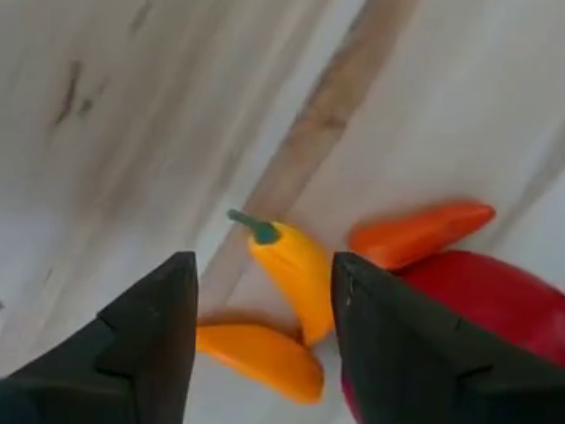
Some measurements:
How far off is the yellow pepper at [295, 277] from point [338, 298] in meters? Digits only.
0.032

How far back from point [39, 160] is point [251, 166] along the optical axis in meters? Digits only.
0.027

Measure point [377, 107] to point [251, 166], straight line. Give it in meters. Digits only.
0.038

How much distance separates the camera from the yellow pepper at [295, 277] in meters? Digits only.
0.132

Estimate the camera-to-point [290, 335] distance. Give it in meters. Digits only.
0.160

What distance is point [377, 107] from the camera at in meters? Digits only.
0.135

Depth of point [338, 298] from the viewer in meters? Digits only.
0.101

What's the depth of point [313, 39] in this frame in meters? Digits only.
0.116

